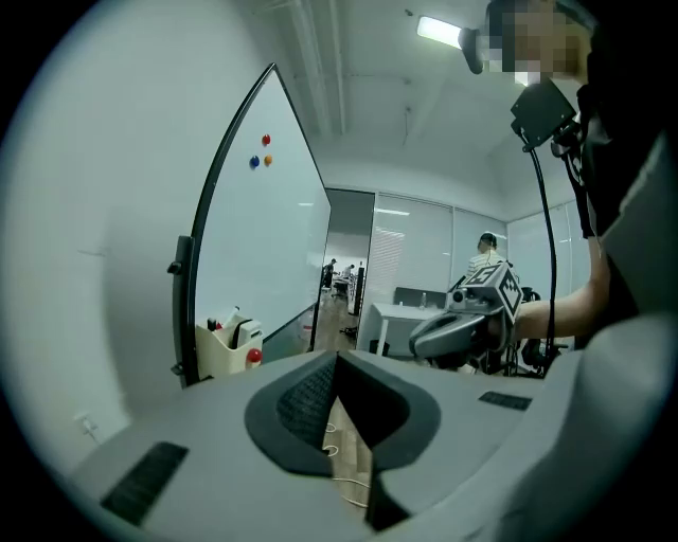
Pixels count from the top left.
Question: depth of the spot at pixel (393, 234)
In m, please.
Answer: 2.1

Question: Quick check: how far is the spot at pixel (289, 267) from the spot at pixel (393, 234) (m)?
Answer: 1.7

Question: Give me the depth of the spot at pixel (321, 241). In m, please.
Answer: 1.3

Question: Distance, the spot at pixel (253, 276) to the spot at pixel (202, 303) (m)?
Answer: 0.2

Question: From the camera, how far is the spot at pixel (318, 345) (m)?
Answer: 2.1

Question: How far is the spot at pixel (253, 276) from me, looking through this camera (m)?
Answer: 0.4

